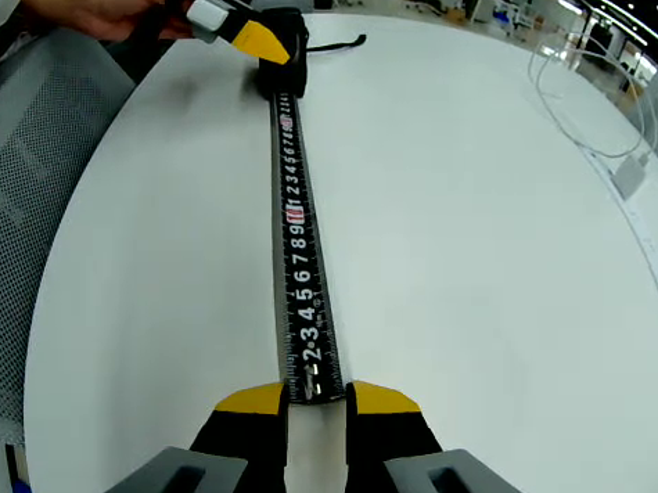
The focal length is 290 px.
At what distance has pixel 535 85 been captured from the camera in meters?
0.348

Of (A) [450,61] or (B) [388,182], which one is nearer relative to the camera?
(B) [388,182]

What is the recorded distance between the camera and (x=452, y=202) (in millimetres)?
196

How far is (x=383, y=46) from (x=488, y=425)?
0.452m

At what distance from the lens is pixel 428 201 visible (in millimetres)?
195

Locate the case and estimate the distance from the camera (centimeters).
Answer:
[283, 32], 21.2 centimeters

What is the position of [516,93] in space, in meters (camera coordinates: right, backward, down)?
(0.269, -0.312, -0.214)

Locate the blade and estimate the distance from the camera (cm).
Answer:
(294, 258), 15.7 cm

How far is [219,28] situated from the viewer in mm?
175

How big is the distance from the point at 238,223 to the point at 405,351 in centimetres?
12.4

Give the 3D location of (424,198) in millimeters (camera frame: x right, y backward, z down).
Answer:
(67, -196, -33)

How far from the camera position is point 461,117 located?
10.13 inches

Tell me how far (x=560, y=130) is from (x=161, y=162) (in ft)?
1.512

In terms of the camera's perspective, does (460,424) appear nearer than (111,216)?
Yes

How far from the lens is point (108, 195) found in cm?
18.7

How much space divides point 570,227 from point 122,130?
1.476 ft

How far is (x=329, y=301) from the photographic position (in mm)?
147

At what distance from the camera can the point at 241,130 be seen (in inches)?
9.02

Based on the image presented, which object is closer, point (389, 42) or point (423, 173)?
point (423, 173)
